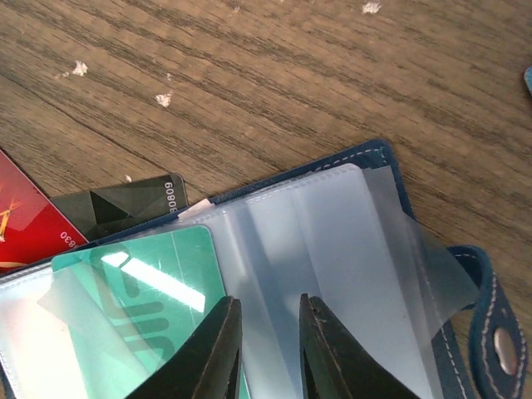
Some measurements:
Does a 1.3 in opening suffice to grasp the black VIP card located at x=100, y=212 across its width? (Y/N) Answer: Y
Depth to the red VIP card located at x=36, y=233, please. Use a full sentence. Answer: The estimated depth of the red VIP card located at x=36, y=233 from the camera is 4.7 in.
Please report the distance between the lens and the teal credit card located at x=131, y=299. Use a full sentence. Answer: In this image, the depth of the teal credit card located at x=131, y=299 is roughly 4.0 in.
